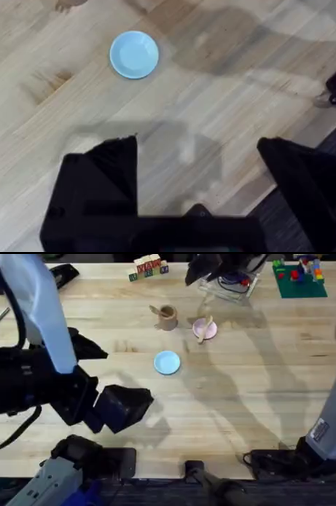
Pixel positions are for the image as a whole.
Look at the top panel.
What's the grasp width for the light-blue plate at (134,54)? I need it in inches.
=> approx. 3.2 inches
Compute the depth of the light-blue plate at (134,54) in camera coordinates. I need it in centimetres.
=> approx. 43.5 centimetres
